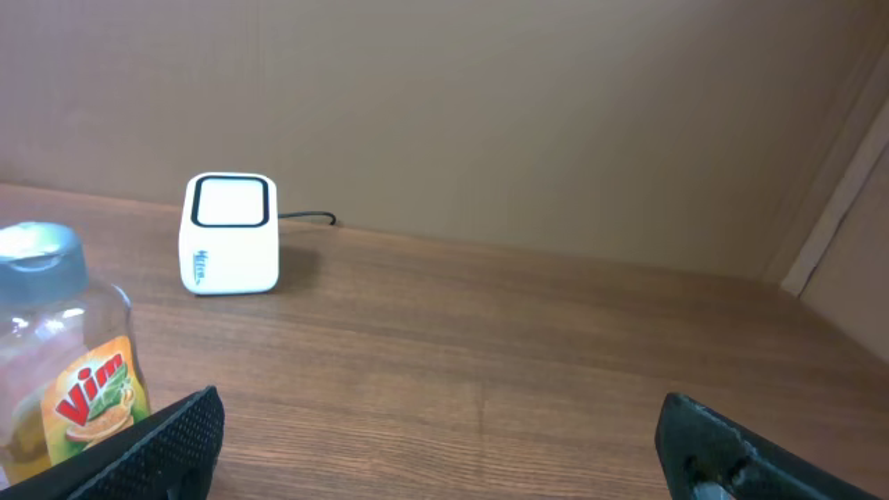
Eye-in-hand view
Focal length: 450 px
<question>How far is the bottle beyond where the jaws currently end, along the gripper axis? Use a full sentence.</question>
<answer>In the pointing direction, the distance still to close between the jaws and the bottle is 83 mm.</answer>
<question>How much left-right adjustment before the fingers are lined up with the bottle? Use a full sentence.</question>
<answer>Laterally, the bottle lies away from the gripper tips by 164 mm left.</answer>
